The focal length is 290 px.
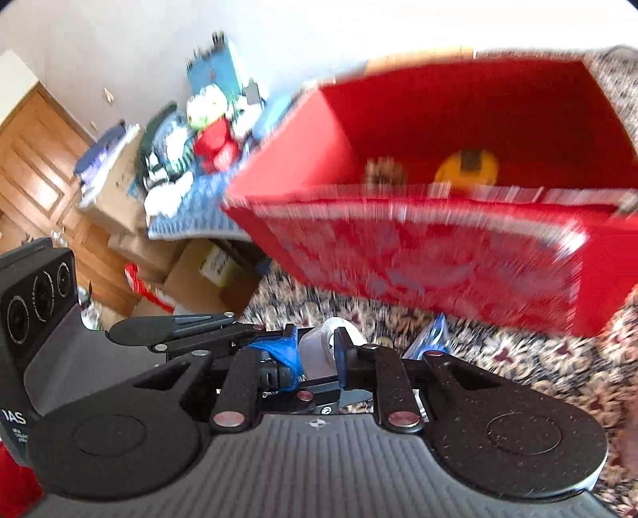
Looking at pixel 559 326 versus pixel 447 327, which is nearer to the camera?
pixel 559 326

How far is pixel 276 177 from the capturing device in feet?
0.884

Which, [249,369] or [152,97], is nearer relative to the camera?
[249,369]

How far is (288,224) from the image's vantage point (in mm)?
194

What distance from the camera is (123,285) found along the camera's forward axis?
1.967 meters

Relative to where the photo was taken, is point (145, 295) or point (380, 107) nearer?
point (380, 107)

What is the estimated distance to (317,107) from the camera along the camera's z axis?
300mm

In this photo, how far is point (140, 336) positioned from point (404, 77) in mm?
303

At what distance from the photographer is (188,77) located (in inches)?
30.60

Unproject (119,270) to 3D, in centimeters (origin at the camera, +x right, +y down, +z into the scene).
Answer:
(-152.6, 8.3, 191.7)

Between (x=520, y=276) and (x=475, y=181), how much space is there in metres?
0.148

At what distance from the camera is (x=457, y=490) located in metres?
0.034

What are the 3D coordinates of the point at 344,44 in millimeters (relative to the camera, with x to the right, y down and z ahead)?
(59, -503, 561)

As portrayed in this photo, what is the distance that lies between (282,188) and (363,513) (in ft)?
0.887

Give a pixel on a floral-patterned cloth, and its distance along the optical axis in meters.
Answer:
(498, 359), 0.178 meters

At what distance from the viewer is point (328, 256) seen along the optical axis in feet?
0.706

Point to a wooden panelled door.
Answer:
(36, 167)

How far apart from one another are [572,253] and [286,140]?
0.255 metres

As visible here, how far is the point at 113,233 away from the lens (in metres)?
1.071
